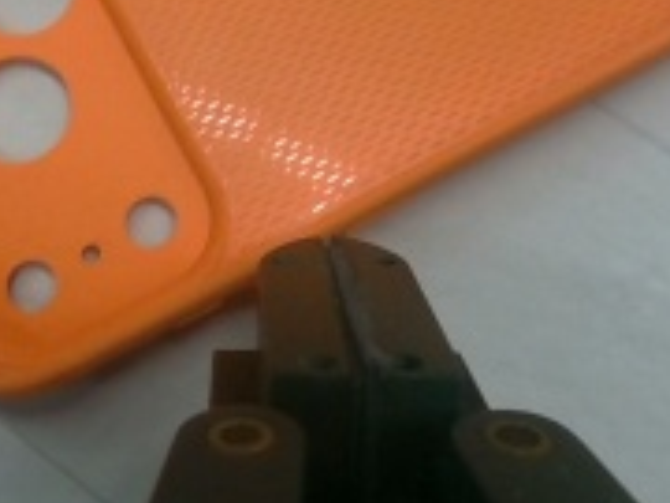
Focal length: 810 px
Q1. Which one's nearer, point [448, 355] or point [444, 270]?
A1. Point [448, 355]

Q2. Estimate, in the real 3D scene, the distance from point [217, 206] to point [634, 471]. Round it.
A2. 7 cm

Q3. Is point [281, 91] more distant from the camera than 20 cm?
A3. No

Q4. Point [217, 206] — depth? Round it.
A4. 12 cm

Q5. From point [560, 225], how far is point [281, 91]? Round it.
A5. 5 cm

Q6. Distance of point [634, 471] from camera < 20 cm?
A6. Yes

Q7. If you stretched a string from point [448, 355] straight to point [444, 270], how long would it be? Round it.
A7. 5 cm

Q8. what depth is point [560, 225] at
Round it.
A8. 13 cm

